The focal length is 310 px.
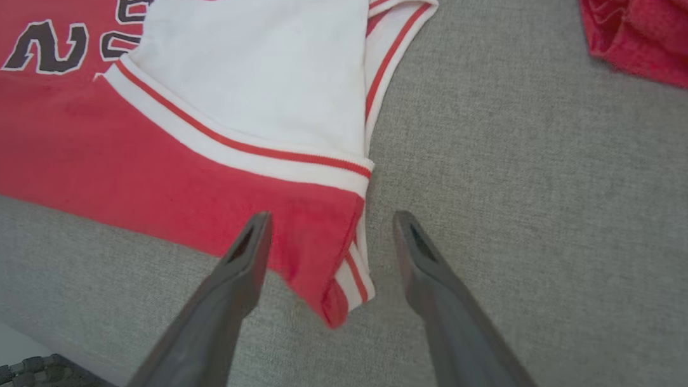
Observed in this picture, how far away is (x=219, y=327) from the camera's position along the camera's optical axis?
68 mm

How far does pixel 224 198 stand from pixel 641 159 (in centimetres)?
17.9

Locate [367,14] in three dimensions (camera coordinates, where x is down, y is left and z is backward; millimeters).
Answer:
(-89, -12, -154)

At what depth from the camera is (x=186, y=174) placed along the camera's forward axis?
152 millimetres

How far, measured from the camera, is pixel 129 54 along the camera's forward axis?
6.71 inches

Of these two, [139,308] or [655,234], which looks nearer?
[655,234]

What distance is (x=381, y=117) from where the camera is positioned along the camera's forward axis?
14.6cm

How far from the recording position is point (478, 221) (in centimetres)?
12.8

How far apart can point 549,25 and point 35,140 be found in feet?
0.960

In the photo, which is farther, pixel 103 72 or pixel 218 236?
pixel 103 72

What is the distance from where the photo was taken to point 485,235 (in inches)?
4.99

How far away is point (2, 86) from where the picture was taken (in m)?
0.203

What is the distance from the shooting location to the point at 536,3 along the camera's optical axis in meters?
0.153

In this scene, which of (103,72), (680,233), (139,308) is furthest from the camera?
(103,72)

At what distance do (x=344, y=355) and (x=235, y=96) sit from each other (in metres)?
0.129

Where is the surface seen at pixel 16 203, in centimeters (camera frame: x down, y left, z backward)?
(0.6, 19.7, -18.0)

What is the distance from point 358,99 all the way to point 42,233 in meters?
0.193

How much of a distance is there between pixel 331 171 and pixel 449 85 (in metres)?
0.070

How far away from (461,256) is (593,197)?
0.189ft

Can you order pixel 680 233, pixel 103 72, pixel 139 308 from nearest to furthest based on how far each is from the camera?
1. pixel 680 233
2. pixel 139 308
3. pixel 103 72

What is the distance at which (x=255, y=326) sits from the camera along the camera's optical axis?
13.8 centimetres

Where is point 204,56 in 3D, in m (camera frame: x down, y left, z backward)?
(-0.072, 0.074, -0.162)

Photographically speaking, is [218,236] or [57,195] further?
[57,195]
